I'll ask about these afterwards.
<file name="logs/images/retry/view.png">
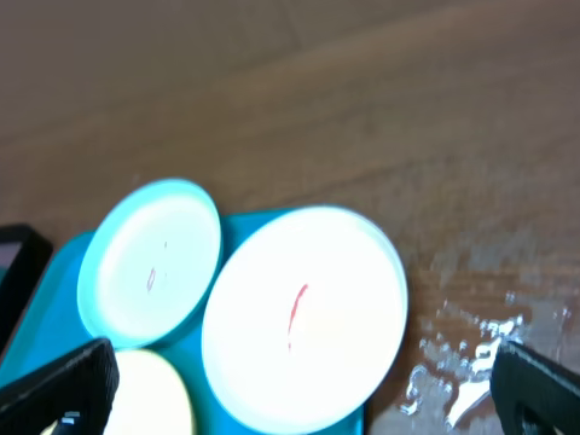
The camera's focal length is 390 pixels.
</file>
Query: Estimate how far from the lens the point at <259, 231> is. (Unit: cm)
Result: 38.0 cm
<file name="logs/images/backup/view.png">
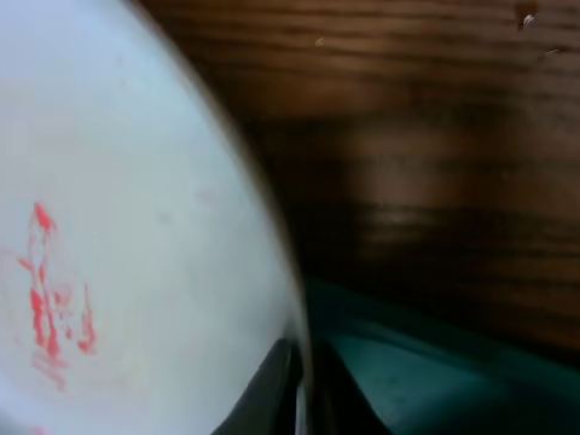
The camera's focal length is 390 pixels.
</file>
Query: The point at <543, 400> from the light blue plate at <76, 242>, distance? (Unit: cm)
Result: 13.3 cm
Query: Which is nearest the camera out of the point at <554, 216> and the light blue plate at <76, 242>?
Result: the point at <554, 216>
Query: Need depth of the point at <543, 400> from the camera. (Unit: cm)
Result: 9.2 cm
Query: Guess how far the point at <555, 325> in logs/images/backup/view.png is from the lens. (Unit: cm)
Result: 8.9 cm
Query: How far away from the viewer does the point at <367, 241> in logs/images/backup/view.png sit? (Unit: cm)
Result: 10.2 cm
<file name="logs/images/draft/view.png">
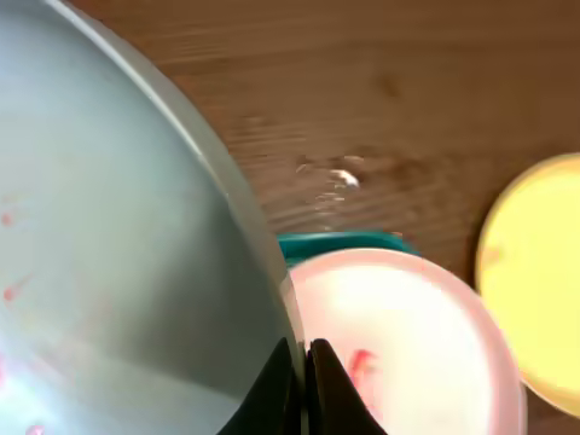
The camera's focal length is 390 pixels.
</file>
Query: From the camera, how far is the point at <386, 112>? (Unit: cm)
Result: 29.5 cm
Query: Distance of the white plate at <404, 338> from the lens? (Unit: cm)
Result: 26.5 cm
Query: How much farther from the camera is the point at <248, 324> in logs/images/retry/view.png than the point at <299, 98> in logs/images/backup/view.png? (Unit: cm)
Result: 24.6 cm
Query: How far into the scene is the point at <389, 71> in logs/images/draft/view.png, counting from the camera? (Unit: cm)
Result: 29.9 cm
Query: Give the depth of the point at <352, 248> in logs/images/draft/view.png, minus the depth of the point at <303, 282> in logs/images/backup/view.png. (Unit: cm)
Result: 17.5 cm
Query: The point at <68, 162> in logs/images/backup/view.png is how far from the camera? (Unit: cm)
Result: 11.1 cm
